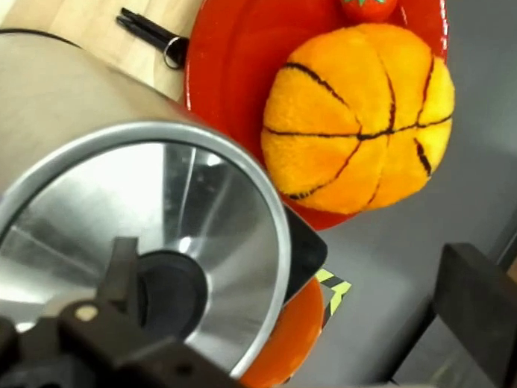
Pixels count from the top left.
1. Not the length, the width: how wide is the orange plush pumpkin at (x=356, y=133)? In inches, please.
5.3 inches
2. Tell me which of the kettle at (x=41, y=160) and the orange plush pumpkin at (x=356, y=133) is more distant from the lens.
the orange plush pumpkin
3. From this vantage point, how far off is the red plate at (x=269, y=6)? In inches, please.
16.4 inches
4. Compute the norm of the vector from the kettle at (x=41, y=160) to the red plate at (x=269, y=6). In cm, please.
31.1 centimetres
